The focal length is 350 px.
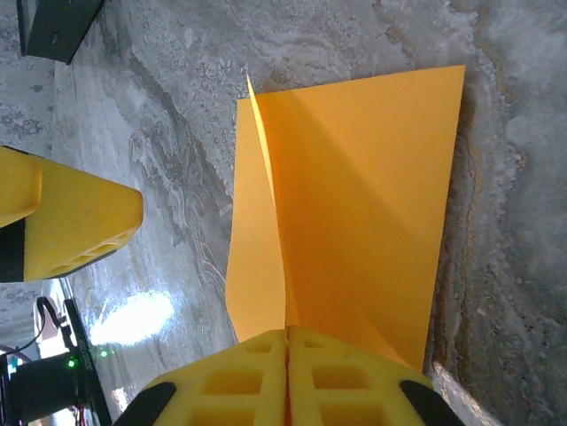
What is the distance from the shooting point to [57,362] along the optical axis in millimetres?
390

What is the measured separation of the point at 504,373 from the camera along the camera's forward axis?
0.080m

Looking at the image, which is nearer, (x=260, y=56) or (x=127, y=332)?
(x=260, y=56)

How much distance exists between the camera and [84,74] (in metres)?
0.341

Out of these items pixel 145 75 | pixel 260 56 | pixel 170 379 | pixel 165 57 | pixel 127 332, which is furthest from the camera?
pixel 127 332

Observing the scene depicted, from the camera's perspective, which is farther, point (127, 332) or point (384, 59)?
point (127, 332)

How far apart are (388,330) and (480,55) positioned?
7.5cm

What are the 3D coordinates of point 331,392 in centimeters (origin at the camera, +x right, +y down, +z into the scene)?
(0.8, 3.1, 6.0)

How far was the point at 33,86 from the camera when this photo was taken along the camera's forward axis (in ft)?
1.511

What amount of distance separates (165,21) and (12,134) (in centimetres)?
41.7

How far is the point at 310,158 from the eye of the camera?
11.8 cm

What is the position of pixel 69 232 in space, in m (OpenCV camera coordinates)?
(-0.094, 0.008, 0.149)

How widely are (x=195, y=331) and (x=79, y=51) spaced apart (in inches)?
12.77

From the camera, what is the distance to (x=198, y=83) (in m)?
0.177

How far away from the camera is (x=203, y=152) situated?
17.7cm

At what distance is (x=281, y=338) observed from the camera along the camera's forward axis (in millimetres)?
83

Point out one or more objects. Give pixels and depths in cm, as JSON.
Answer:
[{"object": "paper plane", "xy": [354, 195], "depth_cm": 10.5}]

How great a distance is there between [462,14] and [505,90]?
0.071 ft
